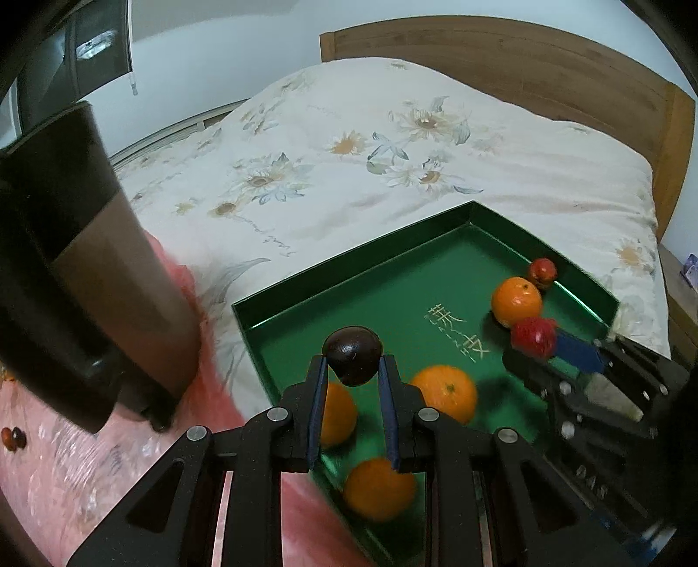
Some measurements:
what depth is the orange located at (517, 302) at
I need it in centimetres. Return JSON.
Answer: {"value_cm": 17.8}
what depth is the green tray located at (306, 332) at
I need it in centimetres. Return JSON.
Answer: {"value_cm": 21.7}
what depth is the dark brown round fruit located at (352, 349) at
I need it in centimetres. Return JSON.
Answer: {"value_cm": 11.7}
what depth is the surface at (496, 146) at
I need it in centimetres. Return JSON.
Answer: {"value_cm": 42.0}
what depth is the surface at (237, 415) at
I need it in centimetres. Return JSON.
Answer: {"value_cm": 16.2}
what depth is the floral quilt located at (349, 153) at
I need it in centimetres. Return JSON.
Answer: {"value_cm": 47.0}
